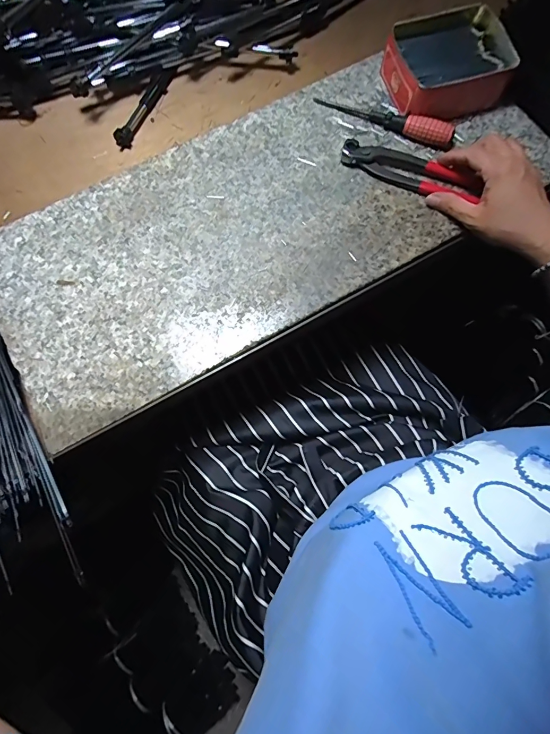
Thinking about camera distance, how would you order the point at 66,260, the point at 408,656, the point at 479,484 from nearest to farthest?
the point at 408,656, the point at 479,484, the point at 66,260

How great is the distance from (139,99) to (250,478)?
19.51 inches

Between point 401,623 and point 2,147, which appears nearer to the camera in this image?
point 401,623

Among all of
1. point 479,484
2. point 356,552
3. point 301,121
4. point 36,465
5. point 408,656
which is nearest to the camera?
point 408,656

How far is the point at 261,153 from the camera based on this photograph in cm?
44.0

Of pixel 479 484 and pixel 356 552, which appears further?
pixel 479 484

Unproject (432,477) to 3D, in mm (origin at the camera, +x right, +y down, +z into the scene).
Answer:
(112, 78, 270)

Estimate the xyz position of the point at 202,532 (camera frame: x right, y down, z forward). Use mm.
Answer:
(-92, 209, 481)

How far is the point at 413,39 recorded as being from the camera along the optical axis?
0.432 m

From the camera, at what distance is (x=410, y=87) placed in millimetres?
414

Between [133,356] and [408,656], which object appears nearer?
[408,656]

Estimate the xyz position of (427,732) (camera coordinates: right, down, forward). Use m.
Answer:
(0.056, 0.135, 0.140)

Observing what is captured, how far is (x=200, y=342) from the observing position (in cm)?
38.4

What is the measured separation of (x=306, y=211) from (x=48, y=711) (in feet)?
3.713

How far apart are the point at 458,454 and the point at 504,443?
0.107ft

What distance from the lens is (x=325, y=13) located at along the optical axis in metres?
0.503

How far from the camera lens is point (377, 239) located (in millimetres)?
413

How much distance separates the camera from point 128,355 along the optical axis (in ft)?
1.246

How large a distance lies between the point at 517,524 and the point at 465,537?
0.030 metres

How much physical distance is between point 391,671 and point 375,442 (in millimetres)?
332

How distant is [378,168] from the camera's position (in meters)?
0.424

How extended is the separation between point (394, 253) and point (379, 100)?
201 millimetres

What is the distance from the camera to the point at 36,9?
0.454 m
